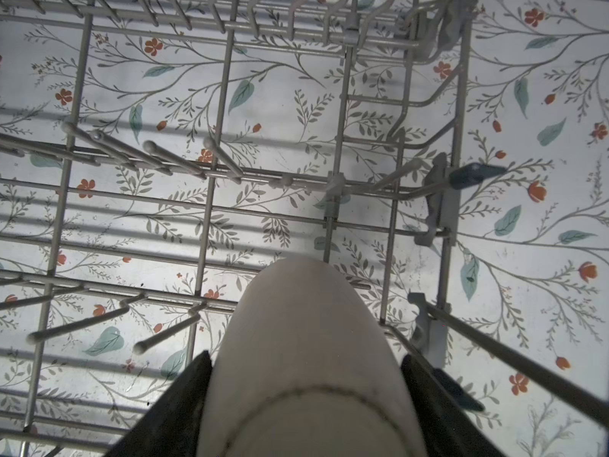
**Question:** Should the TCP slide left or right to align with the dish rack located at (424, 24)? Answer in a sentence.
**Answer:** To grasp the dish rack, the jaws have to slide right.

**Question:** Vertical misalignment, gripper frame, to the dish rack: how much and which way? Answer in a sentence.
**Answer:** The TCP, moving up or down in the tool frame to center on the dish rack, needs to go 12.4 cm up.

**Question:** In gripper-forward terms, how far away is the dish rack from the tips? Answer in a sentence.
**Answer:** To be level with the dish rack, the gripper must still advance 16.2 cm.

